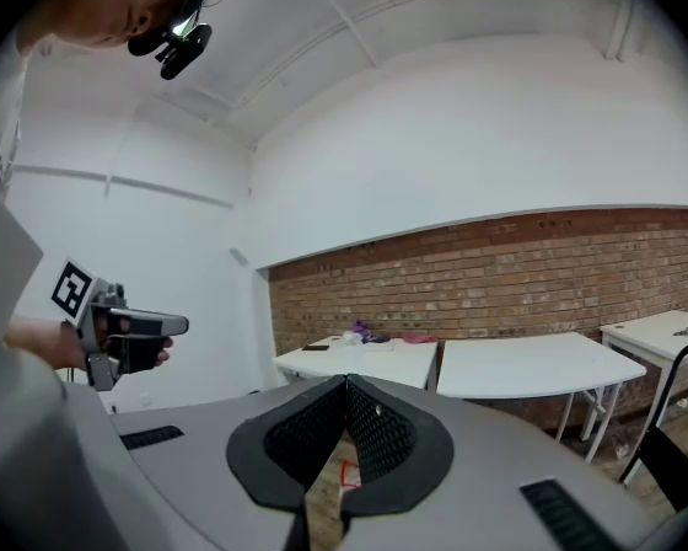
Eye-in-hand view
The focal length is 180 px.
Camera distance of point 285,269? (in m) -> Around 1.760 m
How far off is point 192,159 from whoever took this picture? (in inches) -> Around 54.0 in
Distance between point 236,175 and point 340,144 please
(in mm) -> Around 1309 mm
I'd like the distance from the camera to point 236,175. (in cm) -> Around 180.3 cm
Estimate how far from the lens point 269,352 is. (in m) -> Around 1.812 m
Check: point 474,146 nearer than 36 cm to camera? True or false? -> False
